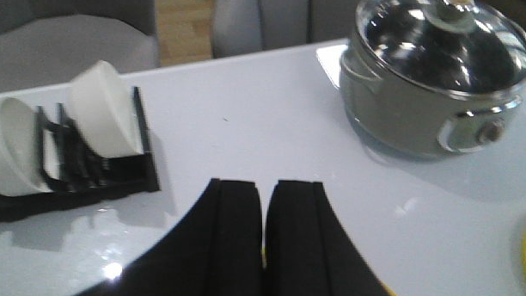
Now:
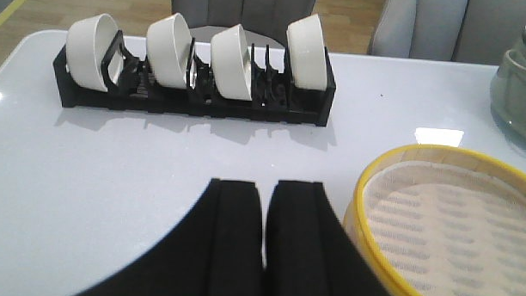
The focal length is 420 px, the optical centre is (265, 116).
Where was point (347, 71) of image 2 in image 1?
[184, 93]
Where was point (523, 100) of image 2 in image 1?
[369, 102]
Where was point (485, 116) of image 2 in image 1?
[338, 115]
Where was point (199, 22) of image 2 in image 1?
[25, 18]
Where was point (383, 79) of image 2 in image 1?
[227, 93]
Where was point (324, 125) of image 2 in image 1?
[158, 189]
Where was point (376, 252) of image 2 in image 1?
out of view
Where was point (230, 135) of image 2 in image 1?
[36, 244]
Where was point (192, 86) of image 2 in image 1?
out of view
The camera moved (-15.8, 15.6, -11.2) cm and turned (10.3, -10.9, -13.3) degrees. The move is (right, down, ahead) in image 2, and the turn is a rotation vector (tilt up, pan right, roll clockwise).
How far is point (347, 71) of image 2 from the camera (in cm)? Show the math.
Same point in image 1: (184, 93)
Lens distortion: small
Without the rotation = (184, 93) rotated by (-10.3, 10.9, 13.3) degrees = (263, 159)
Parallax in y = 159 − 71 = 88 px
Pixels from centre = 159 − 116 = 43 px
Depth = (focal length × move down − pixels from centre × move ahead) ÷ parallax = (420 × 15.6 − 43 × (-11.2)) ÷ 88 = (6552 − (-481.6)) ÷ 88 = 7033.6 ÷ 88 = 79.9 cm
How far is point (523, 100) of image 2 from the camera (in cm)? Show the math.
Same point in image 1: (369, 102)
Lens distortion: small
Without the rotation = (369, 102) rotated by (-10.3, 10.9, 13.3) degrees = (452, 216)
Parallax in y = 216 − 100 = 116 px
Pixels from centre = 216 − 116 = 100 px
Depth = (focal length × move down − pixels from centre × move ahead) ÷ parallax = (420 × 15.6 − 100 × (-11.2)) ÷ 116 = (6552 − (-1120)) ÷ 116 = 7672 ÷ 116 = 66.1 cm
